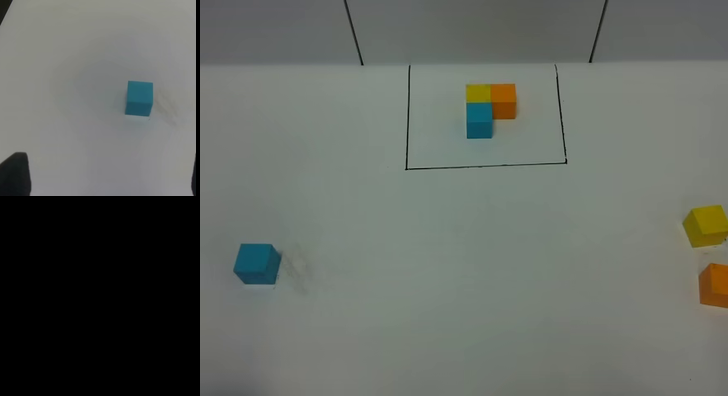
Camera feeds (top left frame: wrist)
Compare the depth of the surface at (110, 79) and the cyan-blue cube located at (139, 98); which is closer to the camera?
the cyan-blue cube located at (139, 98)
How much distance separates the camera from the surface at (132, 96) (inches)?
~13.7 in
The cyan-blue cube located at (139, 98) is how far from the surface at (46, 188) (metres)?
~0.206 m
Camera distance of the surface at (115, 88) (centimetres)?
~40.2 cm
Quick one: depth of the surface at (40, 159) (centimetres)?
~34.2 cm
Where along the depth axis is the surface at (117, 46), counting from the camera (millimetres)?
~457 mm
